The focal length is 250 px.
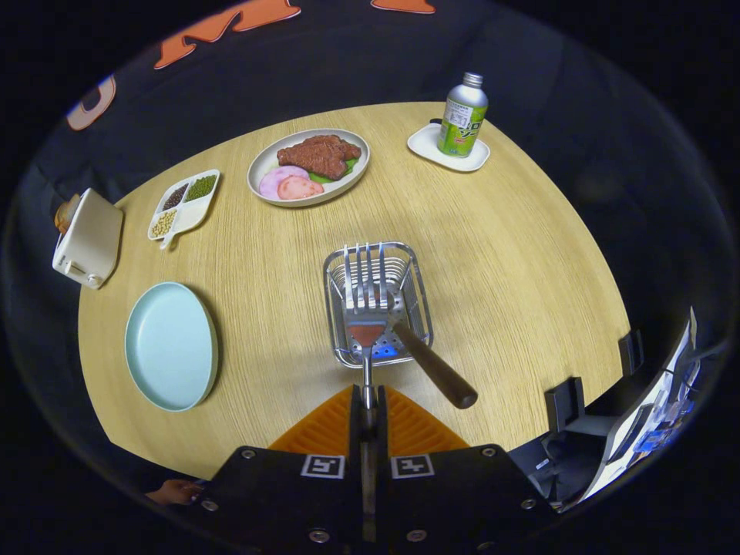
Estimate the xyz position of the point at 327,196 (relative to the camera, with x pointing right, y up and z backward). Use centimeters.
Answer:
(-5.7, 12.8, -32.8)

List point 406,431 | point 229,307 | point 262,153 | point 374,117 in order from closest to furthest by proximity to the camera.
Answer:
point 406,431 → point 229,307 → point 262,153 → point 374,117

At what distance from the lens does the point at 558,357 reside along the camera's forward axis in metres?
0.24

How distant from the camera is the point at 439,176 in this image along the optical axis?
14.32 inches

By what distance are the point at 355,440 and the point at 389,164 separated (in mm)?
418

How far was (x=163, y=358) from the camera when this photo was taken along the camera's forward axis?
0.26 metres

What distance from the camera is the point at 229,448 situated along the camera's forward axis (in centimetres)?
22.1

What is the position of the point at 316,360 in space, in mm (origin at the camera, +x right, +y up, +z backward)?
(-60, -106, -264)

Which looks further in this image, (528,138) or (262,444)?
(528,138)

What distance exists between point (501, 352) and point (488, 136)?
480 millimetres

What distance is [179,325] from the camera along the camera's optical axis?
0.913 feet

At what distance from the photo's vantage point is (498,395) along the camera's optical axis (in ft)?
0.77

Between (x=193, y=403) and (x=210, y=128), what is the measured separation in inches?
27.94

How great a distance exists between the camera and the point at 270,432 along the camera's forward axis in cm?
23.1

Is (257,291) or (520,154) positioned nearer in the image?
(257,291)

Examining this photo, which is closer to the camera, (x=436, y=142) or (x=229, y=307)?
(x=229, y=307)

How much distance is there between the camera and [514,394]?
0.758 feet

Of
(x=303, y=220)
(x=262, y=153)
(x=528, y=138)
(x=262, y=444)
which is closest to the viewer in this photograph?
(x=262, y=444)

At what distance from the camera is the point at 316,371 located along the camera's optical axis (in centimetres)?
25.9

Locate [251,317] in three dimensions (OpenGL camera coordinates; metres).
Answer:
(-0.148, -0.056, -0.289)

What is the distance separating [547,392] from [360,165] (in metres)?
0.45

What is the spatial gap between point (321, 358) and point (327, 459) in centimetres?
20.9

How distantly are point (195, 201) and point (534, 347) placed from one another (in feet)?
1.97
